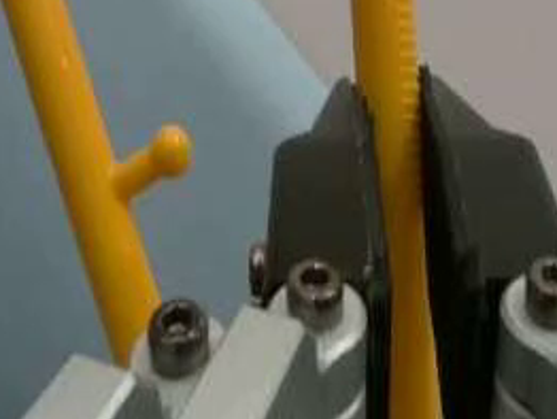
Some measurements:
In this picture, how far from the camera is the surface at 271,77?
Answer: 59.6 cm
In this picture, how far from the camera is the surface at 254,222?
Answer: 58.6 cm
In this picture, how far from the camera is the surface at 271,86?
Answer: 59.4 cm
In this picture, how far from the camera is the surface at 11,264?
Answer: 62.8 cm
In this picture, how far from the camera is the surface at 549,62?
Answer: 61.3 cm
In this picture, how far from the camera is the surface at 402,156?
Answer: 12.7 cm
how far between the surface at 521,35 and the surface at 271,77
Answer: 23.3 cm
Estimate how far from the lens the surface at 521,35 is.
Answer: 61.3 cm
